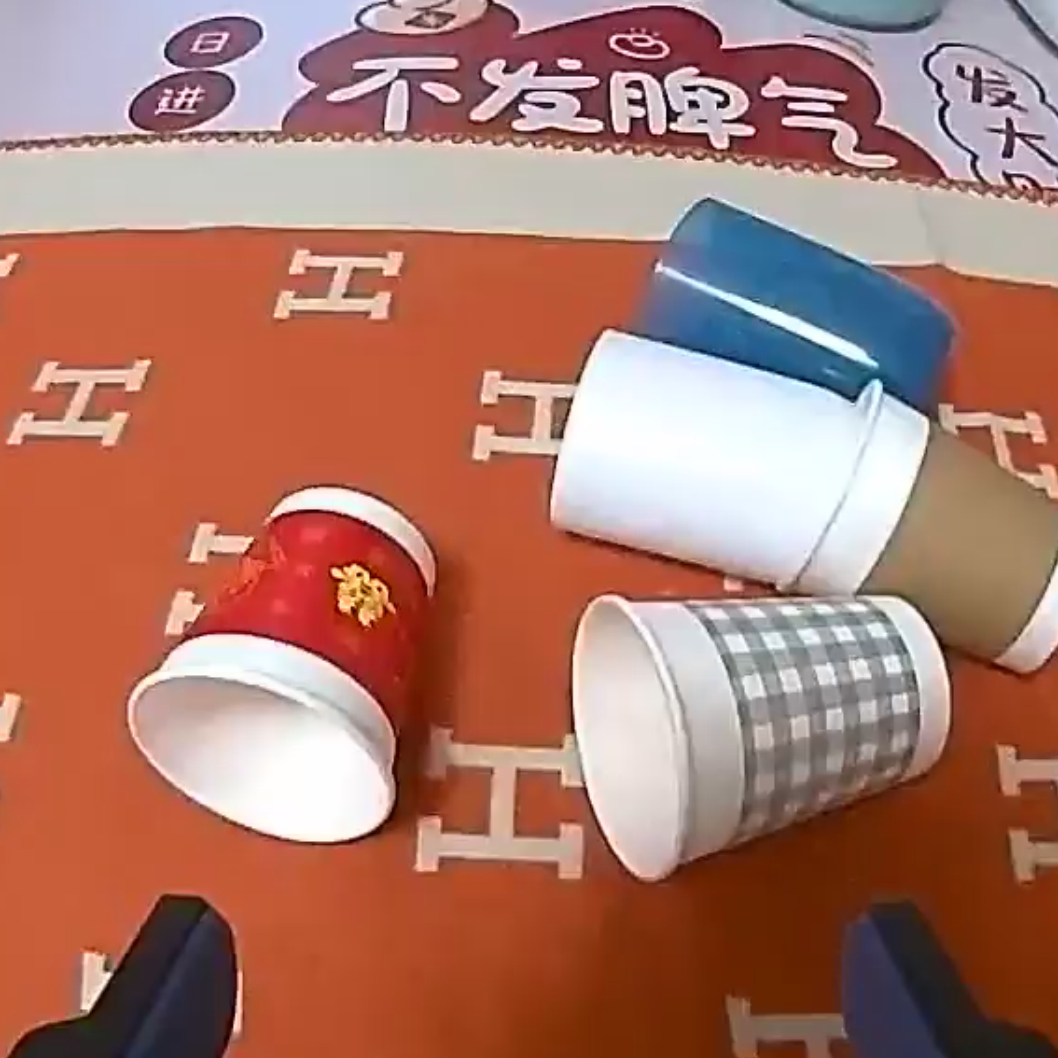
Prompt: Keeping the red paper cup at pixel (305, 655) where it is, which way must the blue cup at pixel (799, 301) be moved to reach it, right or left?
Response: left

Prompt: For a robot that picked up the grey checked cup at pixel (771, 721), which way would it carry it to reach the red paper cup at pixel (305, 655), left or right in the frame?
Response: left

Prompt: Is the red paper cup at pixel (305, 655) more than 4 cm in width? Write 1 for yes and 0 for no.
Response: 1

